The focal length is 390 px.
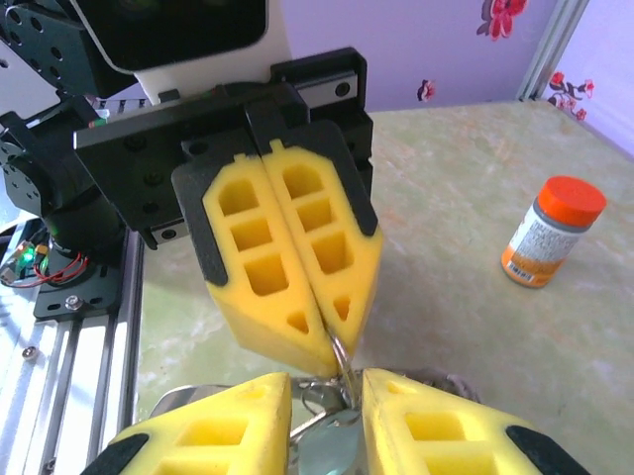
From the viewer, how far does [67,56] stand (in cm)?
19.3

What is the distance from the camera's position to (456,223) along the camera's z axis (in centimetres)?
46.6

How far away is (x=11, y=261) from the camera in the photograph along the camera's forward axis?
365 mm

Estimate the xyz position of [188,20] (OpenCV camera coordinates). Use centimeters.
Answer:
(-3.4, -5.7, 10.1)

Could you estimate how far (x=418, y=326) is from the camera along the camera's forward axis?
0.362 m

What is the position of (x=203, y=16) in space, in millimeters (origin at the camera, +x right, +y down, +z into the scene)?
(-31, -59, 101)

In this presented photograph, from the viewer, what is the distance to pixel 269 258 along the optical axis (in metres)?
0.105

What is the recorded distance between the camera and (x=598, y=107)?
66.3 centimetres

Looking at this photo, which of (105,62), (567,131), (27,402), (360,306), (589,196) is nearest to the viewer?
(360,306)

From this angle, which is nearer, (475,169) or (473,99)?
(475,169)

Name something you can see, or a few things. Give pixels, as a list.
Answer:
- keyring (339,354)

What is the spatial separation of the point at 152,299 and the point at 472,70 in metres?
0.699

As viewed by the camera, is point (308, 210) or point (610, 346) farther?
point (610, 346)

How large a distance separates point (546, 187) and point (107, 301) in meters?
0.413

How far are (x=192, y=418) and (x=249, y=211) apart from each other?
5.6cm

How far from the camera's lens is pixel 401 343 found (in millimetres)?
349

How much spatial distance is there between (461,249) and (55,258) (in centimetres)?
42.6

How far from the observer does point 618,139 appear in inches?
25.07
